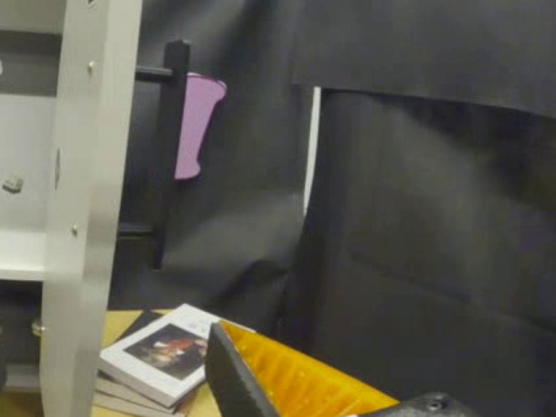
The range from the camera to the surface at 422,63 is 79.6 centimetres.
Comparing the surface at 29,343 with the surface at 433,100, the object at greater depth is the surface at 433,100.
In camera coordinates, the surface at 193,45 has a depth of 92.7 centimetres.
Relative to the camera, the surface at 438,16 sits at a depth of 74.2 centimetres.
Out of the surface at 348,165 and the surface at 417,11, closest to the camera is the surface at 417,11.
